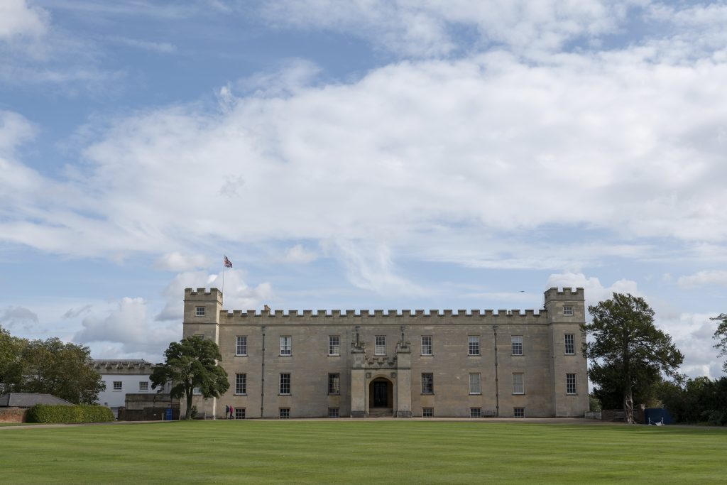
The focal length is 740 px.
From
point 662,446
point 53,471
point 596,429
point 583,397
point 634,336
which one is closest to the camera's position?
point 53,471

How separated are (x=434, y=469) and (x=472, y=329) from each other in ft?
162

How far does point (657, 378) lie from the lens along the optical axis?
50906mm

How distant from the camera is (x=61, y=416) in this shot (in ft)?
162

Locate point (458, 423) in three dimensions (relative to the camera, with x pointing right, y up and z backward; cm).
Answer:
(580, -1108, -4503)

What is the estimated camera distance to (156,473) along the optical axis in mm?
15914

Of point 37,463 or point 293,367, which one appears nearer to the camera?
point 37,463

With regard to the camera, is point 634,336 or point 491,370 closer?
point 634,336

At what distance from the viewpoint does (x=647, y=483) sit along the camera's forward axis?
13.5m

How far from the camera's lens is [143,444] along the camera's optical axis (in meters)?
25.2

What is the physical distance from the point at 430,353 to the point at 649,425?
24395 mm

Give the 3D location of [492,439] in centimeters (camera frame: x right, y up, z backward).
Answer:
(475, -728, -2712)

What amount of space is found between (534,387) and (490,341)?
5.31 metres

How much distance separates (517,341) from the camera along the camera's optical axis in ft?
211

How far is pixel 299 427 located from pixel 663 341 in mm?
26652

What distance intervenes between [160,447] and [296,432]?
411 inches

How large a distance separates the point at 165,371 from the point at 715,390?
3552 centimetres

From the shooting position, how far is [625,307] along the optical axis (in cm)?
5119

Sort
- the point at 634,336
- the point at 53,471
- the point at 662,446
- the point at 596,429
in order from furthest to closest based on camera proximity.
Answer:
1. the point at 634,336
2. the point at 596,429
3. the point at 662,446
4. the point at 53,471

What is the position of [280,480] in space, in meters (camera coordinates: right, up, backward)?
(-1.65, -4.75, -14.70)

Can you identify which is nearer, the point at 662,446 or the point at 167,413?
the point at 662,446

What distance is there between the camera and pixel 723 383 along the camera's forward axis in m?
43.8

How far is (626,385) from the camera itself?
50.6 meters
